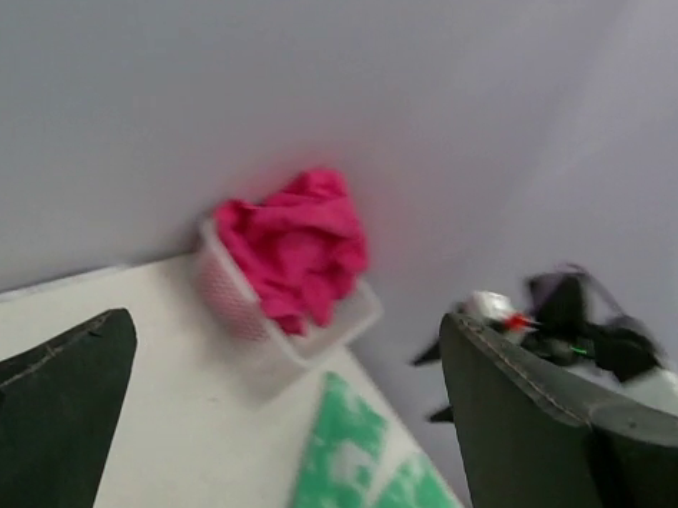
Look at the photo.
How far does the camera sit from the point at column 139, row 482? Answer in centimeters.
Approx. 58.4 cm

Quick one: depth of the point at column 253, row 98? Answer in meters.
Approx. 0.614 m

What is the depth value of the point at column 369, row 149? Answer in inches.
Approx. 42.0 in

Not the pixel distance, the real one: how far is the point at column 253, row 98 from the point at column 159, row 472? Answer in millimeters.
Approx. 428 mm

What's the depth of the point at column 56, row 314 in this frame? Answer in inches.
Approx. 24.9 in

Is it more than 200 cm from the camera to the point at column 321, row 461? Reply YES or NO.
NO

